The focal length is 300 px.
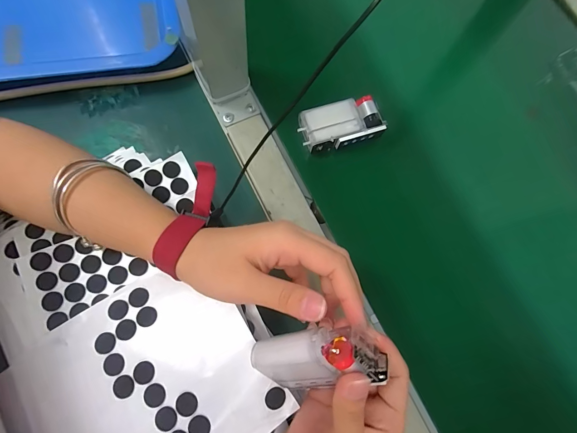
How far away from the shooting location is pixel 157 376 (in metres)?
0.21

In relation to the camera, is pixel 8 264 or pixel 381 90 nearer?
pixel 8 264

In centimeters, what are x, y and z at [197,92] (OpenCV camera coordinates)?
(-9.3, -12.5, 30.8)

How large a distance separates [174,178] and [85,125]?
0.11 m

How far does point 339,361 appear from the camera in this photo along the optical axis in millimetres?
167

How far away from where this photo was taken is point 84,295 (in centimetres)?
24.0

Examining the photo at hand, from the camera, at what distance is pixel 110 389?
21.4 centimetres

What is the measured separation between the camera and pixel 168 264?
0.648 ft

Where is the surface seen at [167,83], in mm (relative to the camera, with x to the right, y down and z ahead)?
(-123, -135, 309)

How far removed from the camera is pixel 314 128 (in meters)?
0.29

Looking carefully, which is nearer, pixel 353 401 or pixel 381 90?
pixel 353 401

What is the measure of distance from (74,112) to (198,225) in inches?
7.87

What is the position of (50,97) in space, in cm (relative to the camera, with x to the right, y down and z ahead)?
(-22.9, -11.4, 29.2)

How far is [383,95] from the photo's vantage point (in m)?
0.71

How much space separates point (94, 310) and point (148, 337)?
0.05 m

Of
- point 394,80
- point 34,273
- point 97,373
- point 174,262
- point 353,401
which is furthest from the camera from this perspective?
point 394,80

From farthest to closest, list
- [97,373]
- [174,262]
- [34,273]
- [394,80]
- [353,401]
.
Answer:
[394,80] > [34,273] > [97,373] > [174,262] > [353,401]

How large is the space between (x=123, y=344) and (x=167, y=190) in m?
0.12

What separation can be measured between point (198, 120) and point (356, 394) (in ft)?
0.87

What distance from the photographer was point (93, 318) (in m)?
0.23

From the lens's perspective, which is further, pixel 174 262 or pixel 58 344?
pixel 58 344

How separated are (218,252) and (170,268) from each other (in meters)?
0.04

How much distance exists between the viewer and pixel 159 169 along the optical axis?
0.27 meters
